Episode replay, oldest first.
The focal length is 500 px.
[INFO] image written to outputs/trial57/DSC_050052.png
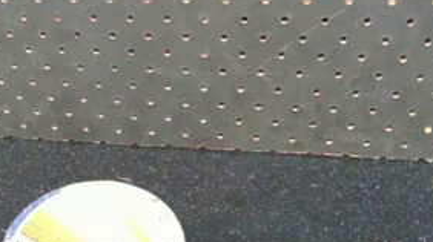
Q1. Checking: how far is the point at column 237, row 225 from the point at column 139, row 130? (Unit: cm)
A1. 11.0

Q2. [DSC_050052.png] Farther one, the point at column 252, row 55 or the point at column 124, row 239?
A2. point at column 252, row 55

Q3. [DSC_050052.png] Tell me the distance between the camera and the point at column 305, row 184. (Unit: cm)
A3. 35.8

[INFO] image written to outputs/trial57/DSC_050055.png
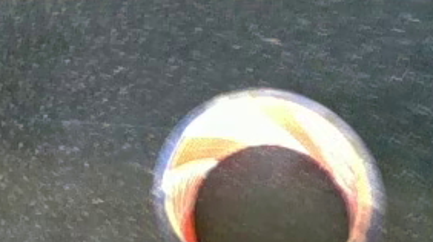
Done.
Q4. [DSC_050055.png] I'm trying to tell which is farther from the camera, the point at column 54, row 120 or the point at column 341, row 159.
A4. point at column 54, row 120

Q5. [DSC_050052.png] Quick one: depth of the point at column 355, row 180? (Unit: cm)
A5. 36.5

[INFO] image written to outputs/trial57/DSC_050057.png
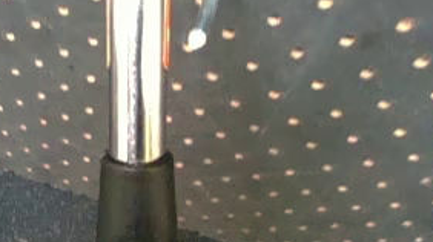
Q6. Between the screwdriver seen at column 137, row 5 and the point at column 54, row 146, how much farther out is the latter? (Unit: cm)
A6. 20.9

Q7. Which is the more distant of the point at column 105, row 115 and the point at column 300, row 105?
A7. point at column 105, row 115

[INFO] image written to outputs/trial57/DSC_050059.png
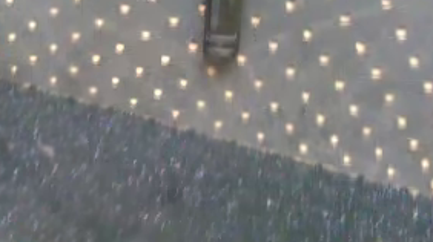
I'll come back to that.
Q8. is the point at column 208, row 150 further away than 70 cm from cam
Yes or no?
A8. No.

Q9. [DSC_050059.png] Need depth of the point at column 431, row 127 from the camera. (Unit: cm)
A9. 28.0

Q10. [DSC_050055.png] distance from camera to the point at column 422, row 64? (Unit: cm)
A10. 27.8

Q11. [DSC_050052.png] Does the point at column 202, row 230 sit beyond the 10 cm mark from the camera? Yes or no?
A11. Yes.

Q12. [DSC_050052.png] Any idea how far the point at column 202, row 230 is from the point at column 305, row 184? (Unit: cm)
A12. 8.3

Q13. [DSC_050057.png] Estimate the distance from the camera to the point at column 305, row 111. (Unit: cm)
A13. 21.2

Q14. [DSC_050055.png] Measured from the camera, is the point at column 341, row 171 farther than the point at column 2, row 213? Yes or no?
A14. No.

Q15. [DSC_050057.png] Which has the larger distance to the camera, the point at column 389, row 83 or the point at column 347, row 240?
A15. point at column 347, row 240

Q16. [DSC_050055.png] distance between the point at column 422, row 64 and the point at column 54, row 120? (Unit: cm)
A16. 20.8

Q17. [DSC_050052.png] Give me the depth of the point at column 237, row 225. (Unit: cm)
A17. 32.3

